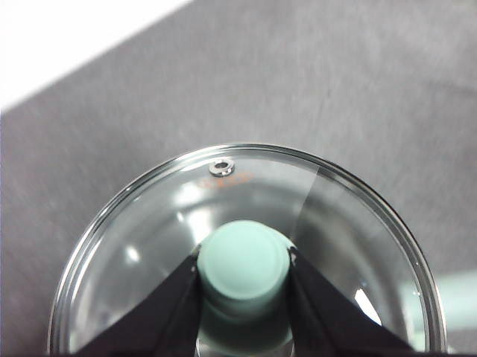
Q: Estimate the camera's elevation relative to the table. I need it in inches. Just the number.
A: 12.4
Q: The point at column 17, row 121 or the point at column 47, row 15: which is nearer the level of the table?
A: point at column 17, row 121
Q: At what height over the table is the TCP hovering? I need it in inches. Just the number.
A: 7.6
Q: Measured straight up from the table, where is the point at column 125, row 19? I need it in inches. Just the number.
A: 0.9
